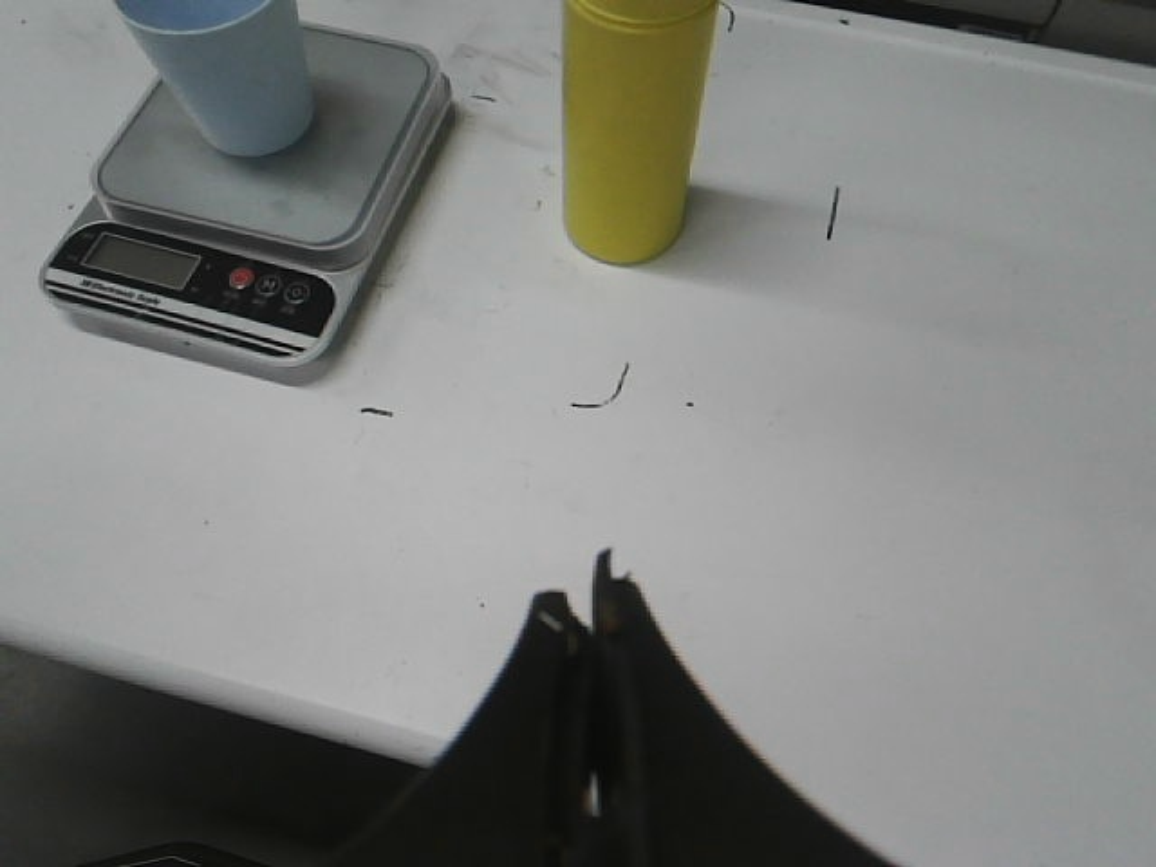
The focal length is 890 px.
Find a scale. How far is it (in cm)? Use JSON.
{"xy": [206, 253], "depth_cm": 43.5}
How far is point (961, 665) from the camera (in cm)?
36.1
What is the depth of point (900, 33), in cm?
54.8
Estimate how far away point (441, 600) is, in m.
0.372
